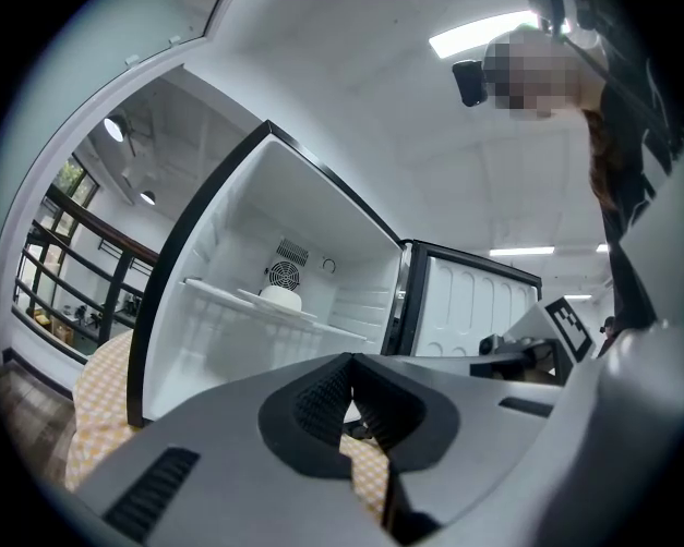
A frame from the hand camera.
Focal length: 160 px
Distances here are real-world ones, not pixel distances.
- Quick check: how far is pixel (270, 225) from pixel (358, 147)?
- Straight line: 79.2 inches.
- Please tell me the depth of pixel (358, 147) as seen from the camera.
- Its depth is about 68.8 inches.
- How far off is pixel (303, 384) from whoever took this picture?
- Somewhere near 2.7 inches.
